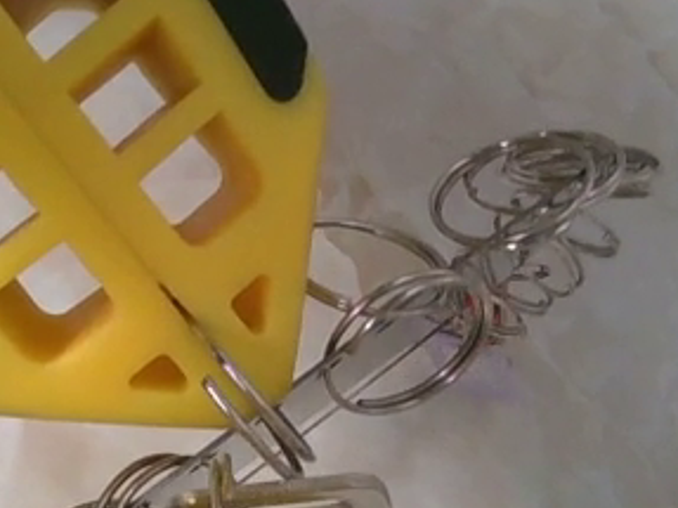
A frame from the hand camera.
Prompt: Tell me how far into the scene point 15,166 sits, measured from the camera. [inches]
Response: 3.1 in

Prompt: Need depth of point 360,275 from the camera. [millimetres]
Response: 287 mm

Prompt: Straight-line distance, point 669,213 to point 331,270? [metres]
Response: 0.108 m

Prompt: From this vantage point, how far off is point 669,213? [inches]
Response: 12.0 in

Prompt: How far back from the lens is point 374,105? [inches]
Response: 12.2 in

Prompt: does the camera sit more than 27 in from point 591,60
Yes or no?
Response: no

